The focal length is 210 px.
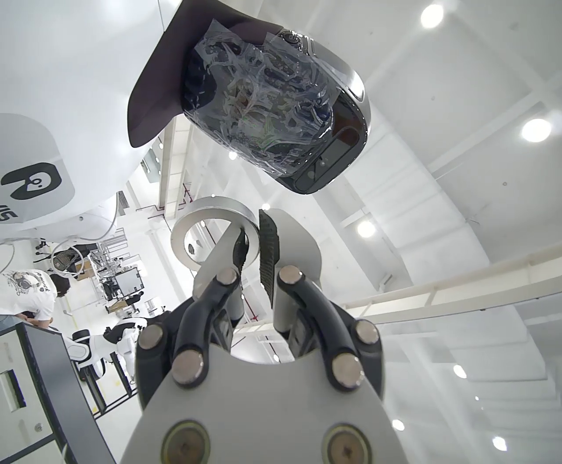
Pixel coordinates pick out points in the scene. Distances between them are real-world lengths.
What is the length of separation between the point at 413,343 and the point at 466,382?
91.6 centimetres

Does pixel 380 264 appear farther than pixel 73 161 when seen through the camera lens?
Yes

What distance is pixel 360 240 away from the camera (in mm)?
3714

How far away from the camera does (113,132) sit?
16.1 centimetres

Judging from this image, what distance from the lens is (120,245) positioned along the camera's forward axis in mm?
6098

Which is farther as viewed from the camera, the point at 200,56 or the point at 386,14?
the point at 386,14

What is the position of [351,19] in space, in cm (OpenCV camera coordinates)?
(97.6, -250.7, 241.5)

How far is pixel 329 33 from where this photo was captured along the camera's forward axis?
2649 mm

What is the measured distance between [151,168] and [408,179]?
6.898 metres

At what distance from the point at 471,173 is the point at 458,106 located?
2.698 feet

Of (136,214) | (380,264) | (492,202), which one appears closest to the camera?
(492,202)

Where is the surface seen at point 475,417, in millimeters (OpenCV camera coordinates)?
(3426, 3248, 3040)

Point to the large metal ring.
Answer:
[210, 209]

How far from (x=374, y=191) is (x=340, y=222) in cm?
79.2

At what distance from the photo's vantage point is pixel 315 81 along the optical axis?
20.6 centimetres

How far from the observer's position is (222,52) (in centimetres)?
19.9

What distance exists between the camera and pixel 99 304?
5.435 m

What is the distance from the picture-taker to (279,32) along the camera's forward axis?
203mm
